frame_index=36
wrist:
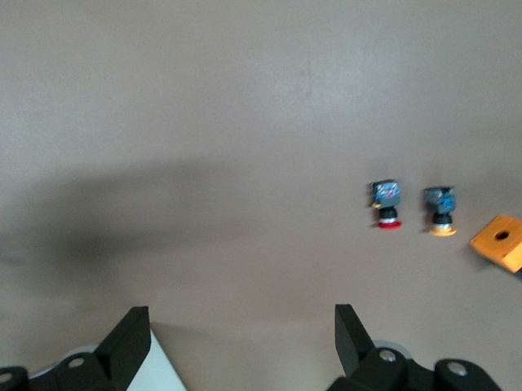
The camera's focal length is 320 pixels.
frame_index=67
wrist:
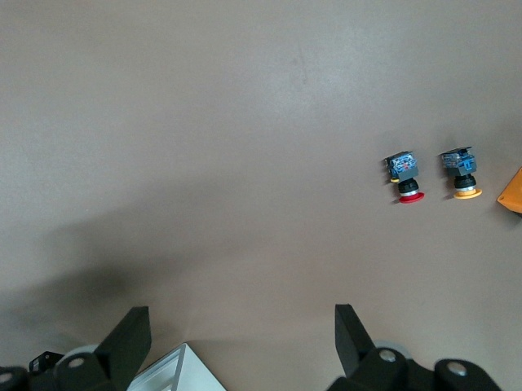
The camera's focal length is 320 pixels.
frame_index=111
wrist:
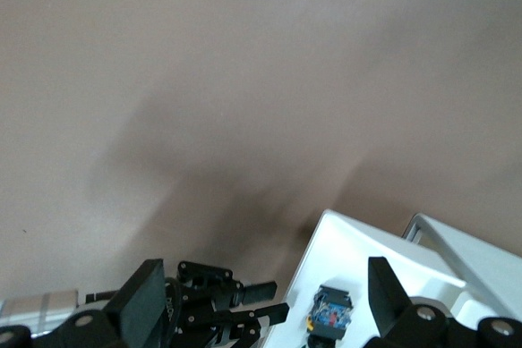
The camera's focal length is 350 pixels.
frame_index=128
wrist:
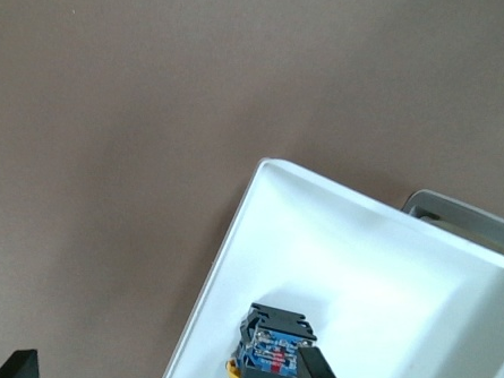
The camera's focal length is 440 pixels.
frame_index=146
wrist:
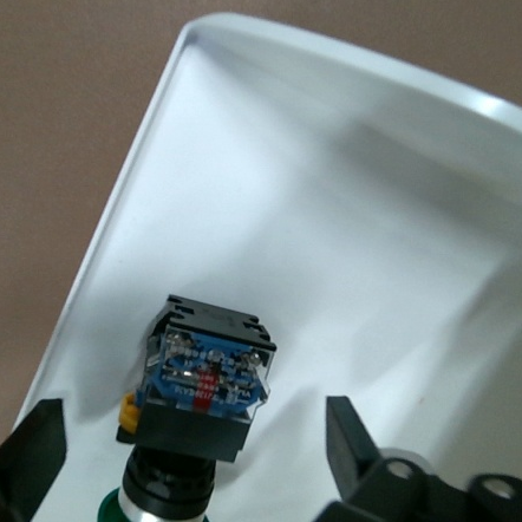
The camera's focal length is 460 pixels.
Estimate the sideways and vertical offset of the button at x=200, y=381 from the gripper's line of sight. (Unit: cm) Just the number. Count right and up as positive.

0.4, 2.4

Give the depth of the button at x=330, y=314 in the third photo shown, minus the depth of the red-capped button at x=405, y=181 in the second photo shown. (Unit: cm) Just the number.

-15.1

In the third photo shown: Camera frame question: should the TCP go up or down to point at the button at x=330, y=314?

down

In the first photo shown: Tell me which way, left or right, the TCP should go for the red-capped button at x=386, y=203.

right

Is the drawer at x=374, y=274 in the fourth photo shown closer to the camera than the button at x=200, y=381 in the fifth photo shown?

No.

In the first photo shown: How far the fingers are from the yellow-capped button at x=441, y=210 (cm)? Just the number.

44.9

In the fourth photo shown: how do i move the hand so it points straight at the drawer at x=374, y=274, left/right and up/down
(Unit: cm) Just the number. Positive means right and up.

11.3, 0.5

